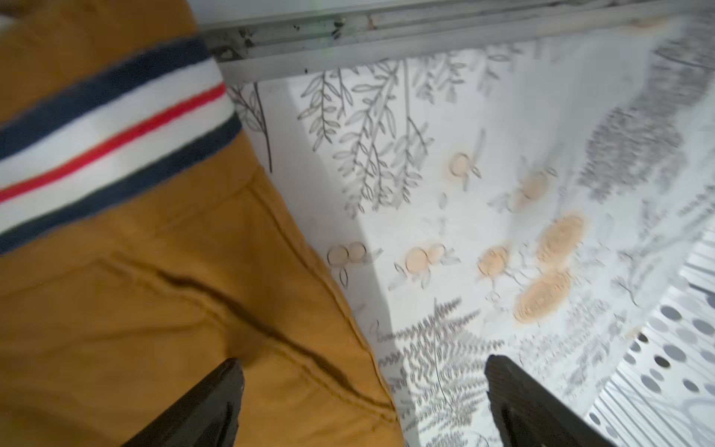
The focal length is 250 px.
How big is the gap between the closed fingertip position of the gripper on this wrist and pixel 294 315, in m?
0.031

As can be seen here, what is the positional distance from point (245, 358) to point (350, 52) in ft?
0.360

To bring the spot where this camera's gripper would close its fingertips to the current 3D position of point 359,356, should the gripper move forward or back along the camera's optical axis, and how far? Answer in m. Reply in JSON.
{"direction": "forward", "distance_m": 0.027}

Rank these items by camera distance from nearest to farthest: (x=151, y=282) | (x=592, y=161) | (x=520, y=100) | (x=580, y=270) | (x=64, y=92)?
(x=64, y=92), (x=151, y=282), (x=520, y=100), (x=592, y=161), (x=580, y=270)

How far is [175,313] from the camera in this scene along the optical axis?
0.277 ft

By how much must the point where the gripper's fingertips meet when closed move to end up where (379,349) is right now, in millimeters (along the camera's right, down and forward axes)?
(11, 17, 47)

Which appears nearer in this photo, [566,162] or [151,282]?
[151,282]

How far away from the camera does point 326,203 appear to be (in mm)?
96

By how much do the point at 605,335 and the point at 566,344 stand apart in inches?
1.77

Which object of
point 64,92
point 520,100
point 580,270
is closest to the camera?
point 64,92

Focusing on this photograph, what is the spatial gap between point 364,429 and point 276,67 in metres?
0.176

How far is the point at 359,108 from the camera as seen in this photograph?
8.5 cm

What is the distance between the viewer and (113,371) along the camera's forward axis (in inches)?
3.50

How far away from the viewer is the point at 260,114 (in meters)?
0.077

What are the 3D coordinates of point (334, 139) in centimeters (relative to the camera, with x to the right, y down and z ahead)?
(-0.9, -2.7, 8.7)

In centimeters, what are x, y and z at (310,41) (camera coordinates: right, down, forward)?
(-1.6, -5.3, 7.8)

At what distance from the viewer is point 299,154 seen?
85mm

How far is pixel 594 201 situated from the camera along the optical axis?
135 millimetres

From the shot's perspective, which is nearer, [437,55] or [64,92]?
[64,92]

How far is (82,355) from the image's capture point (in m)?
0.084

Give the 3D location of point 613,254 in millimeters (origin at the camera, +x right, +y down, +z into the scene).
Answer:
(162, 19, 160)

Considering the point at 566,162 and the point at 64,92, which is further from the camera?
the point at 566,162

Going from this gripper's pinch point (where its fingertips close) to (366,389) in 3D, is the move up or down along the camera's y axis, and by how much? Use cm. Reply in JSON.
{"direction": "down", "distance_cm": 3.2}

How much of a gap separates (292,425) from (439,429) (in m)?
0.146

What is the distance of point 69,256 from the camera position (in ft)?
0.219

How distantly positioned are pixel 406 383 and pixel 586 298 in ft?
0.453

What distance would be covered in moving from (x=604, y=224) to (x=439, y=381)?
0.137 m
